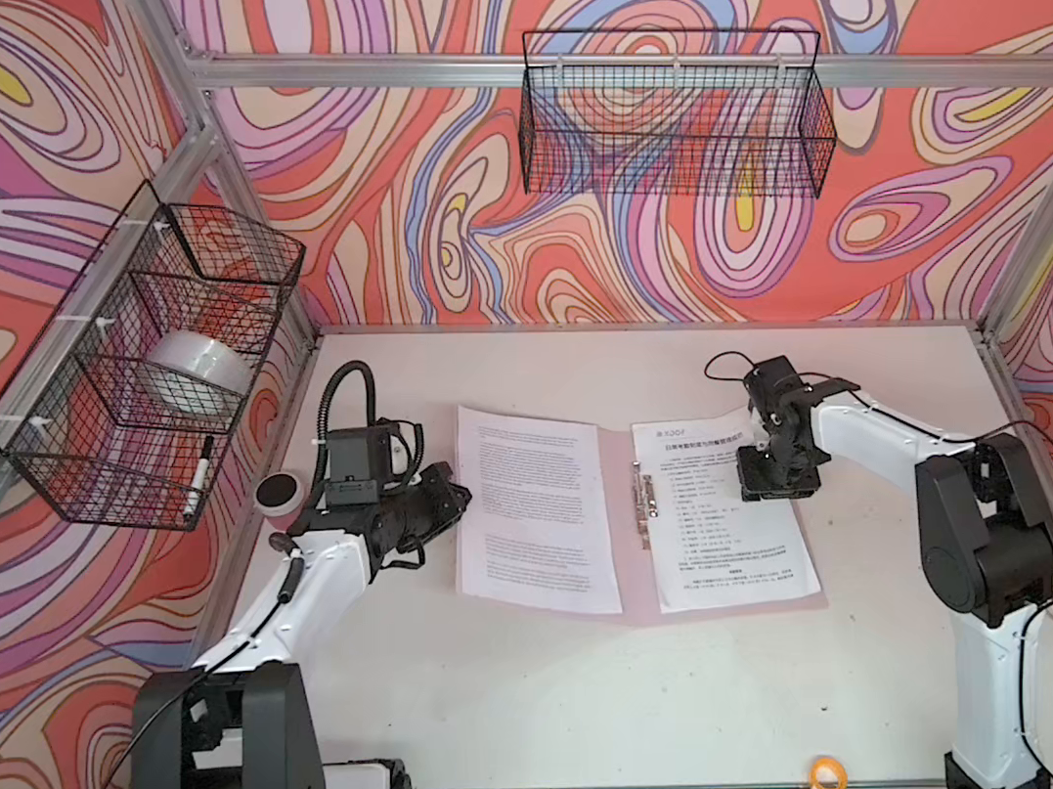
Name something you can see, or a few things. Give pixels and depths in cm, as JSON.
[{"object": "white tape roll in basket", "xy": [202, 373], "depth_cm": 73.9}, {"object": "orange tape ring", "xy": [822, 765], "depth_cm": 79.2}]
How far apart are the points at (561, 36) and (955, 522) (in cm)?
74.5
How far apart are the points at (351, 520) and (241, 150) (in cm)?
66.2
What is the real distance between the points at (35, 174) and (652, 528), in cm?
78.1
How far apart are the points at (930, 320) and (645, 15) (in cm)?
74.2
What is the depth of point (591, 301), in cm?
124.9
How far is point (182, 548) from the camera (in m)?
0.910
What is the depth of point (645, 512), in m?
0.991
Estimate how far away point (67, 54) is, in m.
0.739
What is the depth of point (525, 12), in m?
0.894
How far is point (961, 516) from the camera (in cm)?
56.5
